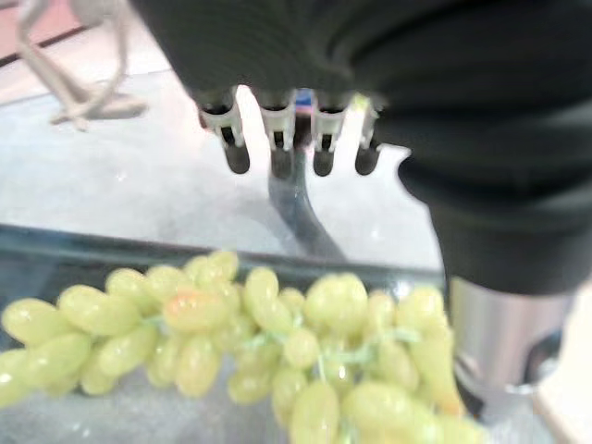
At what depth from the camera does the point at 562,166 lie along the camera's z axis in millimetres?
44

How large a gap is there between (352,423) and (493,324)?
0.098 meters

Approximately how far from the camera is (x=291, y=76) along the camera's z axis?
0.254 ft

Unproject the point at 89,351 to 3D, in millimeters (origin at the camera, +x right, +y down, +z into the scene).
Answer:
(-115, 61, 156)

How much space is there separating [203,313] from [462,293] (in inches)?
4.72

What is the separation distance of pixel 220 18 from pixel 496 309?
0.270 ft

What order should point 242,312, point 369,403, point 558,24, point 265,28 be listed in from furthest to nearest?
point 242,312
point 369,403
point 265,28
point 558,24

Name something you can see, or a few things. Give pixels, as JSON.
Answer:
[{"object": "grapes", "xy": [277, 351]}]

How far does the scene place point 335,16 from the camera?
5.1cm

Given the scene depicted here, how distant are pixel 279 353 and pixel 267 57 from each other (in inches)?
5.45

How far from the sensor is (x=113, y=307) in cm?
15.3

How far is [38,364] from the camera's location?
5.30 inches

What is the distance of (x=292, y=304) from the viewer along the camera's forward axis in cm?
16.8

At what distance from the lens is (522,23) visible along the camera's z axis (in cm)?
3.7

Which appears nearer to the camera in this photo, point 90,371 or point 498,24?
point 498,24

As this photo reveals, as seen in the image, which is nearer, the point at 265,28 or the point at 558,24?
the point at 558,24

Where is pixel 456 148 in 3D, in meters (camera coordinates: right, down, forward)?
(0.026, -0.015, 0.050)

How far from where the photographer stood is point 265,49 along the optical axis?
2.66 inches
